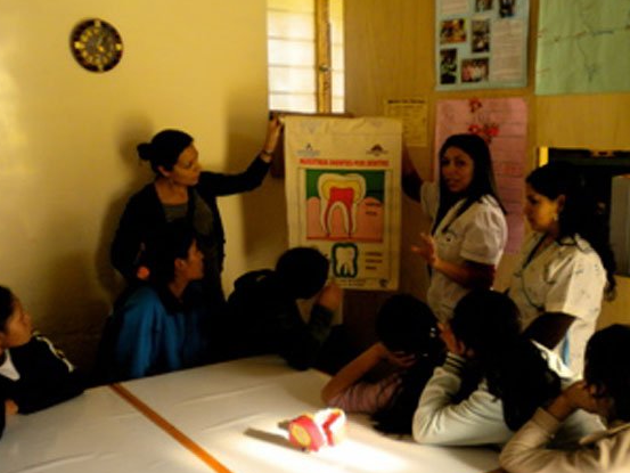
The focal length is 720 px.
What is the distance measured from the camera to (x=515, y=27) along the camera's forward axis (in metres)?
2.72

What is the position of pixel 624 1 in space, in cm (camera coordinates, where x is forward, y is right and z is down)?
(232, 100, -76)

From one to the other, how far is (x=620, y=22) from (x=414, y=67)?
1049mm

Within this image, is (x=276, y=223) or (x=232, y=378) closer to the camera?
(x=232, y=378)

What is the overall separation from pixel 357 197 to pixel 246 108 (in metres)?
0.87

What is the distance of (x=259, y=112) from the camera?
373 cm

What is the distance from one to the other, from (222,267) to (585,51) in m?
1.94

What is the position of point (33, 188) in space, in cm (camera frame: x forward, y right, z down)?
(315, -123, -21)

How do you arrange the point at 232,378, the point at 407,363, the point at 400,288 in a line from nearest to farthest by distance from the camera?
the point at 407,363, the point at 232,378, the point at 400,288

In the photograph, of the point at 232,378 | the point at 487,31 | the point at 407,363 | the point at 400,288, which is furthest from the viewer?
the point at 400,288

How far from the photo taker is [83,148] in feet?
10.6

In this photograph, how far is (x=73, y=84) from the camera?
3173 mm

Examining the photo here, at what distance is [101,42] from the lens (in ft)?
10.5

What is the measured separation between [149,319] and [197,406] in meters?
0.46

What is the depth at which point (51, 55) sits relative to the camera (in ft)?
10.2

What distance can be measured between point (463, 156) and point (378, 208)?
70 cm

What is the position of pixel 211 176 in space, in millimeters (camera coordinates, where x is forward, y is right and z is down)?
(3301, -477, -278)

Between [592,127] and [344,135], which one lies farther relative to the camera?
[344,135]

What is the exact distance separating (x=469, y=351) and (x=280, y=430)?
53cm

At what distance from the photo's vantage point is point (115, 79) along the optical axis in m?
3.28

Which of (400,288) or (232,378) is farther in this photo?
(400,288)

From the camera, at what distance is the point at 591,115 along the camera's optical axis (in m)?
2.48

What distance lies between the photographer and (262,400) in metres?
2.06
